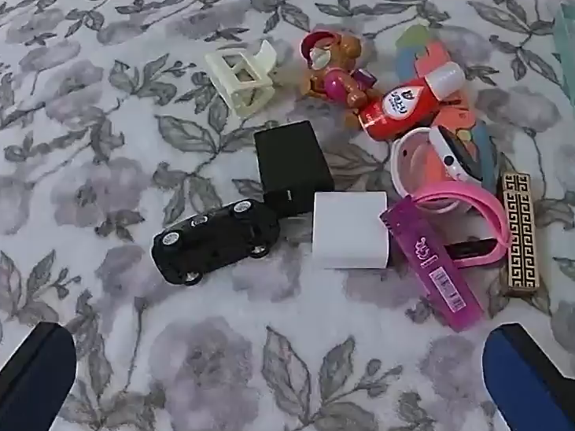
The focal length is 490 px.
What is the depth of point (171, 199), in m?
0.316
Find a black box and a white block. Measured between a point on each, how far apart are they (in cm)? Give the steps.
Black box: at (293, 163), depth ~ 28.8 cm
White block: at (352, 241), depth ~ 25.8 cm
Offset across the image ~ 5.3 cm
Depth offset = 28.8 - 25.8 = 3.0 cm
Distance = sqrt(offset across the image**2 + depth offset**2) = sqrt(5.3**2 + 3.0**2) = 6.1 cm
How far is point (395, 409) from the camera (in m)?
0.228
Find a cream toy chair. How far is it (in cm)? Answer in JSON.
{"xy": [243, 77], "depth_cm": 34.0}
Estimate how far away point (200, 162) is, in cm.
33.0
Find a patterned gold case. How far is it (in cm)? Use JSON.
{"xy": [520, 233], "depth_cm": 25.8}
